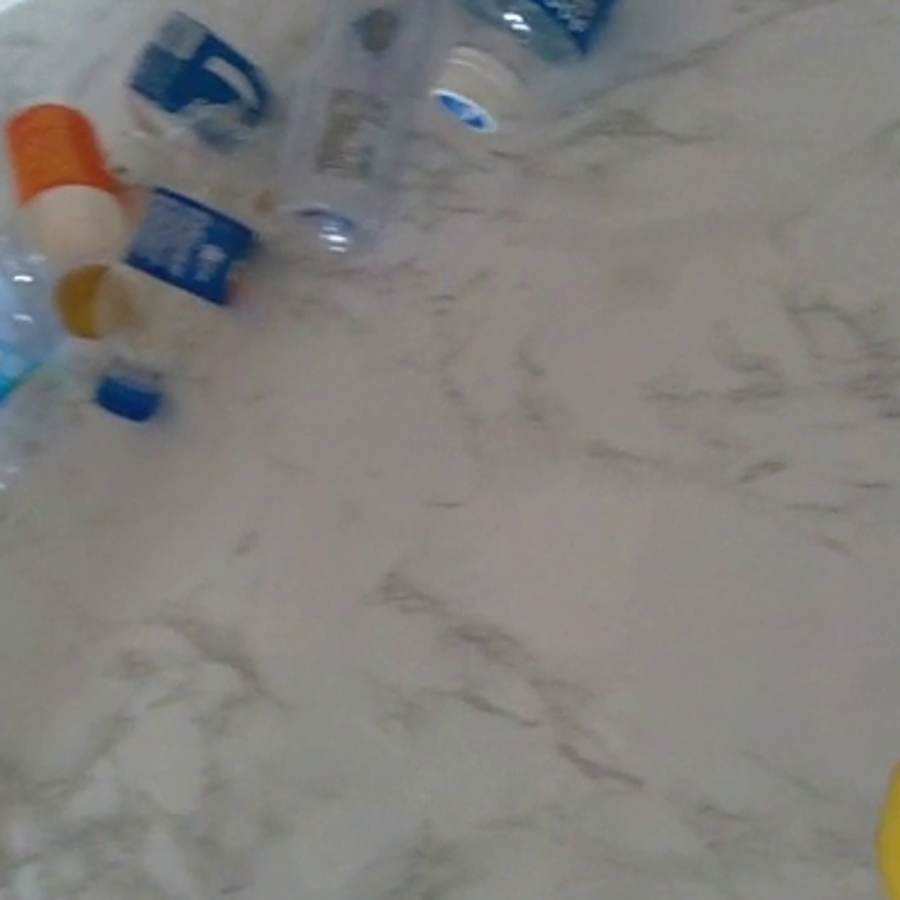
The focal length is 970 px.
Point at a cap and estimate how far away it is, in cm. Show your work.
Pixel: (483, 94)
Edges: (464, 125), (497, 59)
Size in the image = sqrt((497 - 464)^2 + (125 - 59)^2) = 74 px
Real size: about 2.9 cm
Distance from the camera = focal length * real size / size in the image = 970 * 2.9 / 74 = 38.0 cm
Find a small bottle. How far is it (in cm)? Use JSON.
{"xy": [346, 135], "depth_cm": 41.1}
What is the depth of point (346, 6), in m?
0.448
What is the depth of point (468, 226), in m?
0.417
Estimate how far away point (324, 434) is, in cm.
42.4
